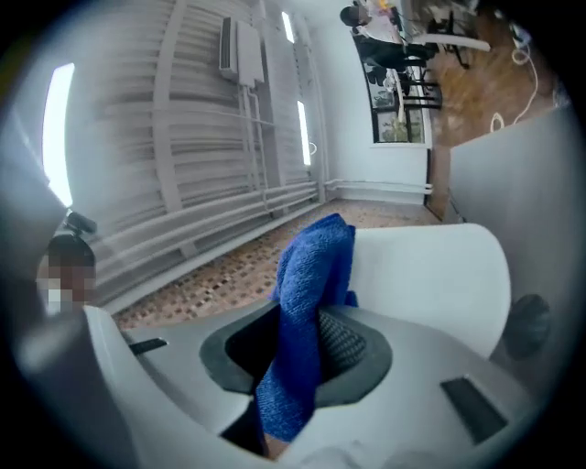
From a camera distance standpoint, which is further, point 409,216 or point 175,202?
point 409,216

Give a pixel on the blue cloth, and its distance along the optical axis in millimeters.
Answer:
(309, 275), 96 millimeters

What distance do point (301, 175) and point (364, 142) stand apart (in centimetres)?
174.6

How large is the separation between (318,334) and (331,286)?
3.8cm

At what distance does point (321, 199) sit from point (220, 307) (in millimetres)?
3046

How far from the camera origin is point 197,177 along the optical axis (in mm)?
1517

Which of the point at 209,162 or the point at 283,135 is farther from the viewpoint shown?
the point at 283,135

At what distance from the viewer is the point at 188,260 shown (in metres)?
1.301

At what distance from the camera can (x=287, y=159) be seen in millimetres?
2671

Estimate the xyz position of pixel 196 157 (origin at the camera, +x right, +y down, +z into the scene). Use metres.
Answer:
(-1.259, -0.983, 1.443)

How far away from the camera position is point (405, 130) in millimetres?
2213

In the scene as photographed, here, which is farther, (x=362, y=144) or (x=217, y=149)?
(x=362, y=144)

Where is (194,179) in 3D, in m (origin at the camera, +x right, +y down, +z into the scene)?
(-1.274, -0.692, 1.493)

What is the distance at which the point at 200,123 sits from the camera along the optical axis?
1.337 m

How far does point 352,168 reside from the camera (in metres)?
3.104

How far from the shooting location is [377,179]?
9.417ft

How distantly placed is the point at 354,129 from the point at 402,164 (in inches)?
54.75

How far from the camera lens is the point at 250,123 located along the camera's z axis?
1.684 metres
